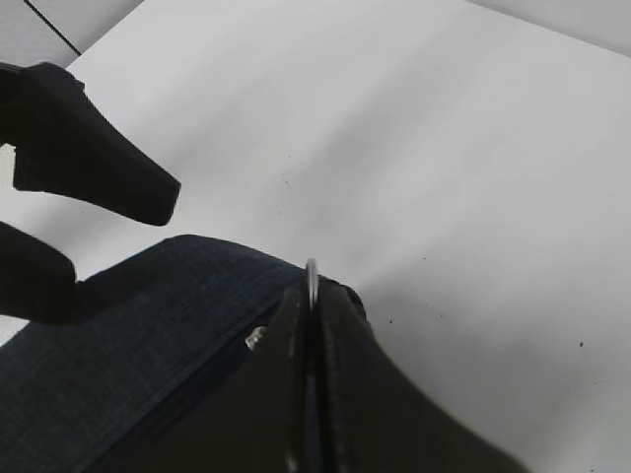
Which has the lower depth value, the point at (48, 236) or the point at (560, 234)?

the point at (560, 234)

Which has the lower depth value, the point at (565, 170) or the point at (336, 159)?

the point at (565, 170)

Which has the lower depth value, the point at (236, 80) or the point at (378, 435)?

the point at (378, 435)

From this vantage point, how far off is the point at (446, 48)? Report lengths in cm.

approx. 41.6 cm

So how far is the point at (560, 234) from the point at (336, 159)? Report lengths in cm.

approx. 17.7 cm

